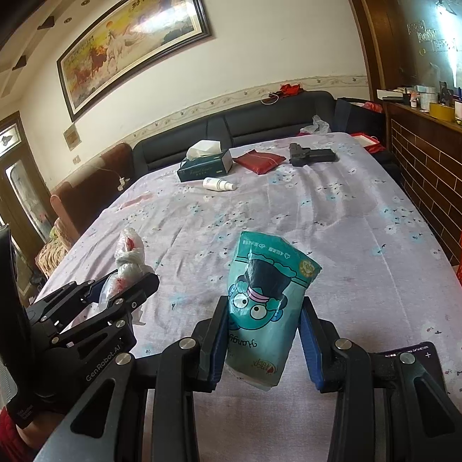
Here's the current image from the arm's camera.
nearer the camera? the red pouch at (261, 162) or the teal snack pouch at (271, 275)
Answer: The teal snack pouch
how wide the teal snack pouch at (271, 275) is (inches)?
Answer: 1.6 in
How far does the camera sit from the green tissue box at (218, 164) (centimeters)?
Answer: 54.0 cm
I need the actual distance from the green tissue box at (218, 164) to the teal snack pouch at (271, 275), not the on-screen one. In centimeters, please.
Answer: 49.8 cm
